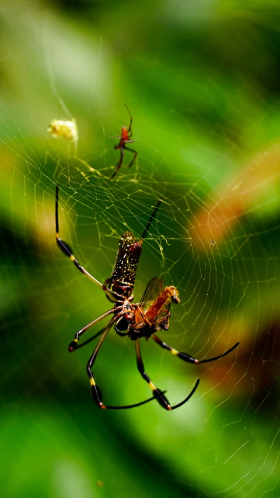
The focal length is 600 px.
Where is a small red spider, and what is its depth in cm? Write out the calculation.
Location: (122, 143)
Opposite edges: (111, 179), (126, 105)
Apparent span = sqrt((126 - 111)**2 + (179 - 105)**2) = 76 px
Real span ~ 3.1 cm
Distance from the camera = focal length * real span / apparent span = 600 * 3.1 / 76 = 24.5 cm
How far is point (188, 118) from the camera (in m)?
0.25
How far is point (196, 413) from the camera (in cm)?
23.7
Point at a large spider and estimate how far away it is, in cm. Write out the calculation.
Location: (132, 314)
Opposite edges: (57, 186), (165, 408)
Apparent span = sqrt((165 - 57)**2 + (408 - 186)**2) = 247 px
Real span ~ 9.3 cm
Distance from the camera = focal length * real span / apparent span = 600 * 9.3 / 247 = 22.6 cm
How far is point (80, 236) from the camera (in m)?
0.27
